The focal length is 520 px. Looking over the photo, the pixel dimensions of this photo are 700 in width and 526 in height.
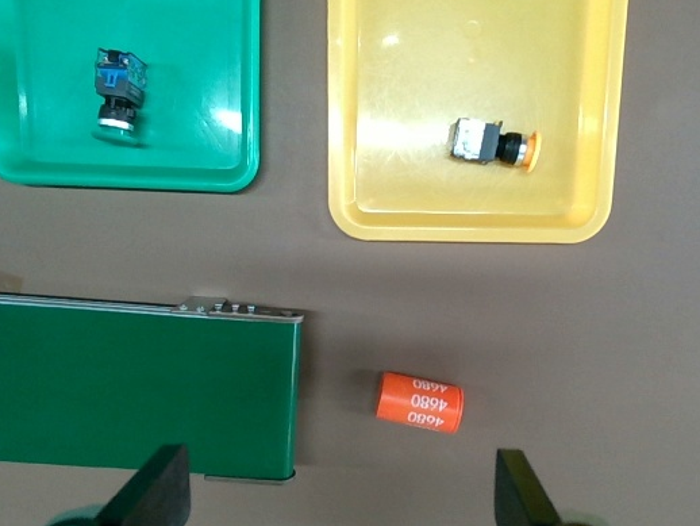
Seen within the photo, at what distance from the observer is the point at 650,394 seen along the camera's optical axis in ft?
1.72

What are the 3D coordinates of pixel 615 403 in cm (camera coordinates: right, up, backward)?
(27.8, -14.7, -52.6)

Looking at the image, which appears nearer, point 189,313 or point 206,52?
point 189,313

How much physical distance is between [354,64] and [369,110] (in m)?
0.04

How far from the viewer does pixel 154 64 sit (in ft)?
1.65

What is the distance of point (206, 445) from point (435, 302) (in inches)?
10.04

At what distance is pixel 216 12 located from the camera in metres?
0.49

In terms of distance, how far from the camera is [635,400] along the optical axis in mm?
525

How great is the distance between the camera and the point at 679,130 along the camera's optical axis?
1.590ft

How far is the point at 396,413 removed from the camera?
50.4cm

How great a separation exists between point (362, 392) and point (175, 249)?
23.7 centimetres

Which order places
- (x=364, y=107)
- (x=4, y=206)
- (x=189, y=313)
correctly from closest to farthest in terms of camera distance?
(x=189, y=313), (x=364, y=107), (x=4, y=206)

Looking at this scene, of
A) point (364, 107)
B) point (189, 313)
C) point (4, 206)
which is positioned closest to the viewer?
point (189, 313)

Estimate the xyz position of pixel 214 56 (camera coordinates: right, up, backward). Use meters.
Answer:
(-0.126, 0.194, -0.499)

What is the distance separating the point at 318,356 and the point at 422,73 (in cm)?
29.4

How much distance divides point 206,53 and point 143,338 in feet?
0.88

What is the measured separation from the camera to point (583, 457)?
1.760ft

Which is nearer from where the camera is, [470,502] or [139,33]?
[139,33]

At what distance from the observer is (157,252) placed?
528 mm

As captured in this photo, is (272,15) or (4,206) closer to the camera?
(272,15)

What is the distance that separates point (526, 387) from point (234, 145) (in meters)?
0.38

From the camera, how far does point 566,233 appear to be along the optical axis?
1.583 feet

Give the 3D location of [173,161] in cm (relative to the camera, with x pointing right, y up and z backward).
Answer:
(-16.9, 9.8, -51.5)
